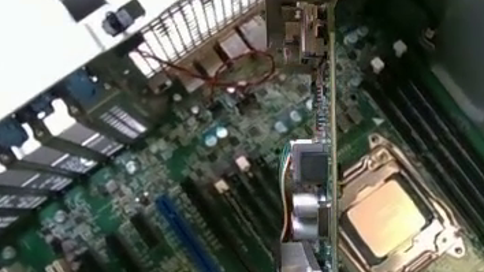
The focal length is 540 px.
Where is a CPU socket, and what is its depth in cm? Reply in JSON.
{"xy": [398, 226], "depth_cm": 36.1}
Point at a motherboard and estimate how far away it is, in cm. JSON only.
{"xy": [145, 263], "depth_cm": 36.4}
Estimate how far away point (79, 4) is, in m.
0.385
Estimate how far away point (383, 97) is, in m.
0.381
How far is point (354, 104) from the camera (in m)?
0.382
